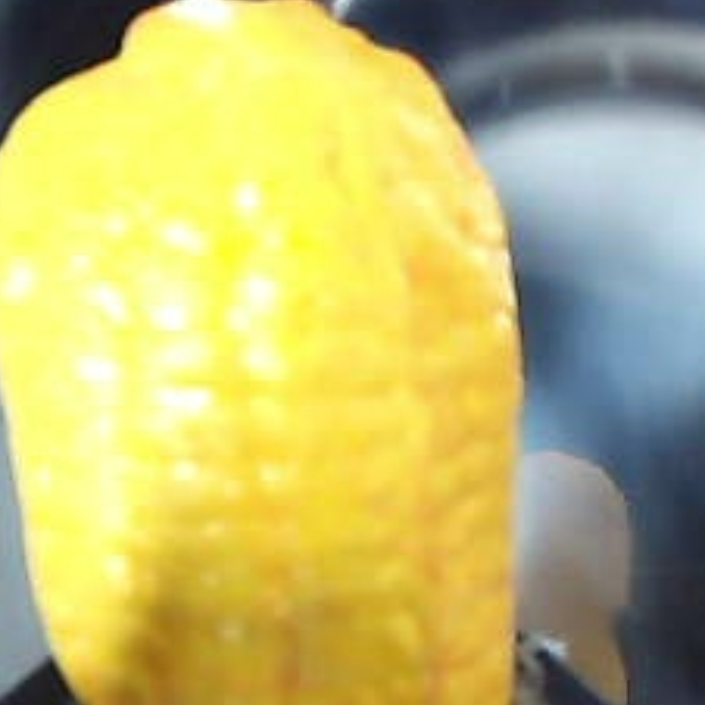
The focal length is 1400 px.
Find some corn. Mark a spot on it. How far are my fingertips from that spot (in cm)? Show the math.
Where the fingertips would meet: at (322, 672), depth ≈ 13.4 cm
Corn: at (247, 282), depth ≈ 9.2 cm
Ahead = object depth - fingertip depth = 9.2 - 13.4 = -4.2 cm
Right of the fingertips ≈ -0.5 cm
Down from the fingertips ≈ -3.4 cm
Distance = √(ahead² + right² + down²) = √((-4.2)² + (-0.5)² + (-3.4)²) = 5.4 cm
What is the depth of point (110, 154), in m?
0.096
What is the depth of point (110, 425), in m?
0.096
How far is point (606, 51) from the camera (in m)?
0.282
